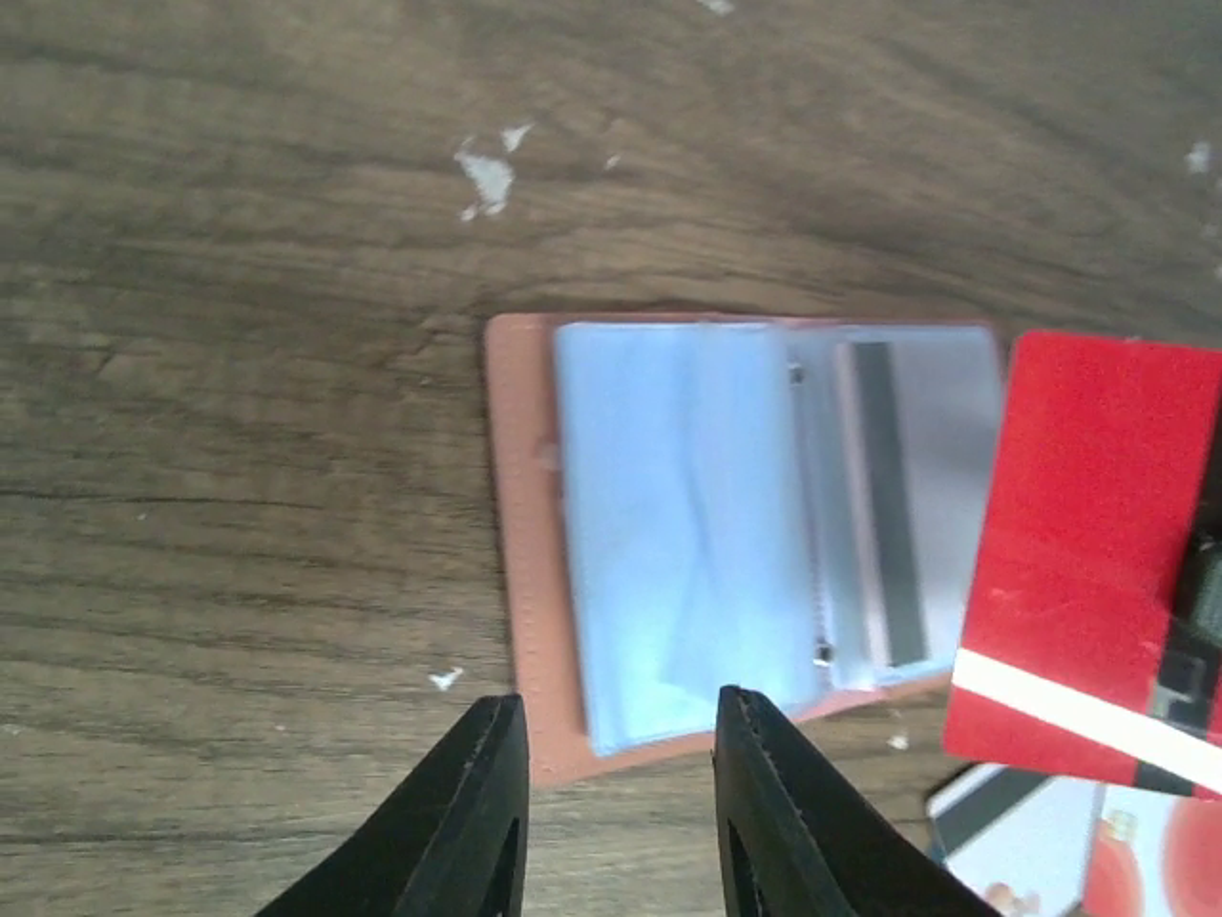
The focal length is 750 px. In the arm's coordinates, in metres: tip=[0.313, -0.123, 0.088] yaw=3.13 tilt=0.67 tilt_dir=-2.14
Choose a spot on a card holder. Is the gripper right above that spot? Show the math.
Card holder: at (774, 482)
Going straight down, the gripper lands at: (489, 662)
Error right in the picture ≈ 0.072 m
Error up in the picture ≈ 0.042 m
Picture right, in the arm's axes = (cos(yaw), sin(yaw)) = (cos(3.13), sin(3.13)) = (-1.000, 0.012)
Picture up, in the arm's axes = (-sin(yaw), cos(yaw)) = (-0.012, -1.000)
Move = error right * picture right + error up * picture up = 0.072 * (-1.000, 0.012) + 0.042 * (-0.012, -1.000) = (-0.073, -0.041) m
Target = tip + move = (0.313, -0.123) + (-0.073, -0.041) = (0.240, -0.164) m
Distance to move = sqrt((-0.073)^2 + (-0.041)^2) = 0.084 m
Lined up (within 0.02 m)? 0.084 >= 0.02, so no
